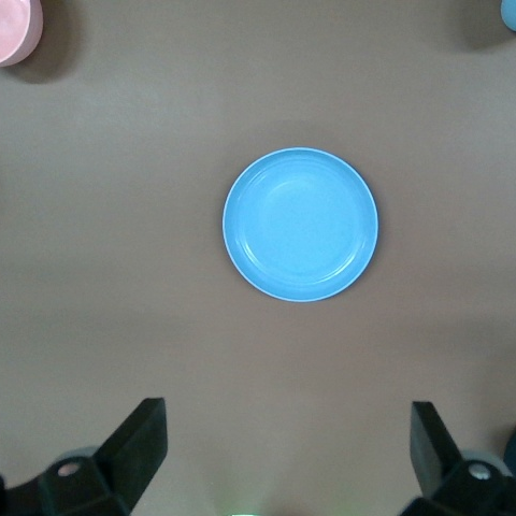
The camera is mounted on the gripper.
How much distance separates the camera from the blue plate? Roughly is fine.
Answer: Approx. 21 in.
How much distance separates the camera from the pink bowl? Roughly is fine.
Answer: Approx. 20 in.
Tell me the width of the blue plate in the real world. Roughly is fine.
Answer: Approx. 8 in.
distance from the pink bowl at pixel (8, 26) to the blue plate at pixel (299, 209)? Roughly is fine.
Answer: Approx. 16 in.
